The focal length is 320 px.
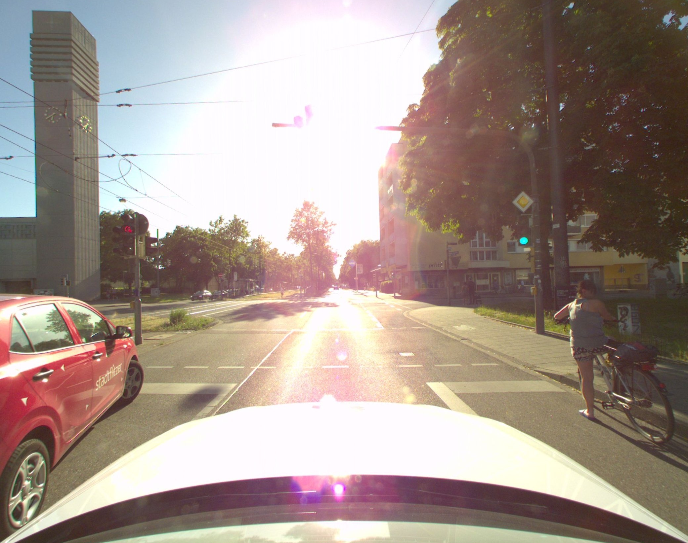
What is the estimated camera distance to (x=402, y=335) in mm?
9408

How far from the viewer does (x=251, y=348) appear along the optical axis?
7.70 metres

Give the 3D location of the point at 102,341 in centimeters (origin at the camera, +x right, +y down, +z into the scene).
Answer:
(-254, 73, 329)

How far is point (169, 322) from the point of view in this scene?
12.6 meters

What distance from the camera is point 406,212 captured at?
1396 centimetres

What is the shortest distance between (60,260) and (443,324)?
52411 millimetres

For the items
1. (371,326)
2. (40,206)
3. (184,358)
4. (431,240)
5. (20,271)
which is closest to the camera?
(184,358)

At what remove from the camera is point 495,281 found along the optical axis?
37491 millimetres

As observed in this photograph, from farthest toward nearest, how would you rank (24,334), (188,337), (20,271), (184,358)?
1. (20,271)
2. (188,337)
3. (184,358)
4. (24,334)

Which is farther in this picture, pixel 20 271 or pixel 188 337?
pixel 20 271

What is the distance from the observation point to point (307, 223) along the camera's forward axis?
148 ft

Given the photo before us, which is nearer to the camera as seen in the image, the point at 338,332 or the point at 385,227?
the point at 338,332

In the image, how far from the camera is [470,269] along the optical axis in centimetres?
4063

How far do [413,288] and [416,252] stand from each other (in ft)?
14.5

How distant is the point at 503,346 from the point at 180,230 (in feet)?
278

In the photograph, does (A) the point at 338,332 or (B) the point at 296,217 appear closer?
(A) the point at 338,332

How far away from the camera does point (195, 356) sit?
688cm

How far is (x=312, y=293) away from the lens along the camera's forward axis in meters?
45.2

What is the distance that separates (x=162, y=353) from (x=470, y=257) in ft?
125

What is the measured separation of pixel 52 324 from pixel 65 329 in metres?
0.16

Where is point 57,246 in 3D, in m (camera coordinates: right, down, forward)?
(-38.94, -3.37, 42.66)

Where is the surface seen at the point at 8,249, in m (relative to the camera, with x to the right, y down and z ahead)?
(-59.46, -3.82, 55.37)

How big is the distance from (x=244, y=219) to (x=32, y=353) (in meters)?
48.8
